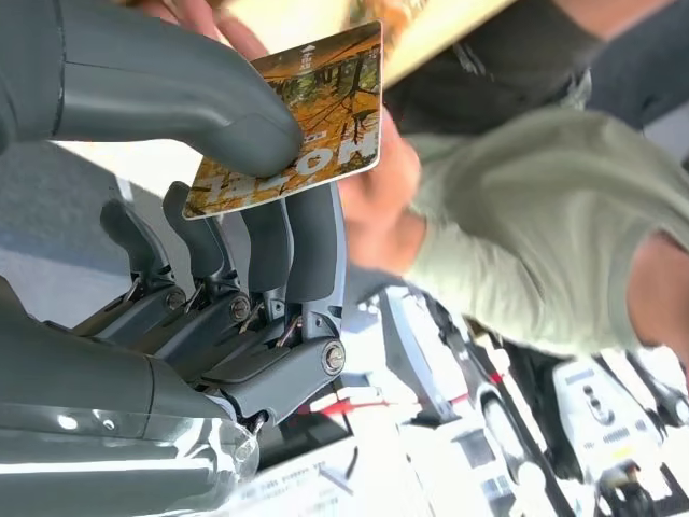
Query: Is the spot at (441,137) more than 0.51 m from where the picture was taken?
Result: yep
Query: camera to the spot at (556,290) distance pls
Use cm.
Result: 65.8
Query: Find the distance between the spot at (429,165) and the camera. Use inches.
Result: 33.0
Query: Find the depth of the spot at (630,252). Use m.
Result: 0.634
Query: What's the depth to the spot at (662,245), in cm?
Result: 62.9
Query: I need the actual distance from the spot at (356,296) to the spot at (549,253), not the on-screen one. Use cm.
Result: 255.6
